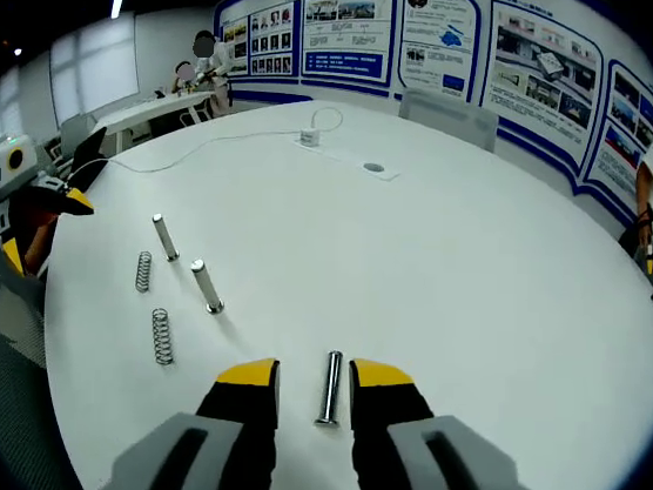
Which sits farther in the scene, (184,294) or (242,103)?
(242,103)

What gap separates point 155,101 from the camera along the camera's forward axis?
1960 millimetres

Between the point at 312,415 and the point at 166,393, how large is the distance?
0.381 ft

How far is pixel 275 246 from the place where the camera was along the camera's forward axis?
0.276 metres

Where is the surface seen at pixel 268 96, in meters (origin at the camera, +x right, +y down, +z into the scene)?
(-0.826, -2.156, 3.069)

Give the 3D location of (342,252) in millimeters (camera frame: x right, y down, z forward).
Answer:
(18, 8, 275)

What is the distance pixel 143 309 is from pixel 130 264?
8.0cm

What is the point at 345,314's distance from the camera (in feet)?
0.704

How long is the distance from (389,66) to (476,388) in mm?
2433

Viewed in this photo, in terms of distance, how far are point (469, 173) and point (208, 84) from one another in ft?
8.540

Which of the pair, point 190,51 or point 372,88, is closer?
point 372,88

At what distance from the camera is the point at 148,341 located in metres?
0.168

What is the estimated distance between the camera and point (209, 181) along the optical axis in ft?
1.274

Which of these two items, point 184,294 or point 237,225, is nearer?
point 184,294

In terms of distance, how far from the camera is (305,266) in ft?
0.840

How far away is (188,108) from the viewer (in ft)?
5.583

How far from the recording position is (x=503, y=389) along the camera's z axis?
0.502ft
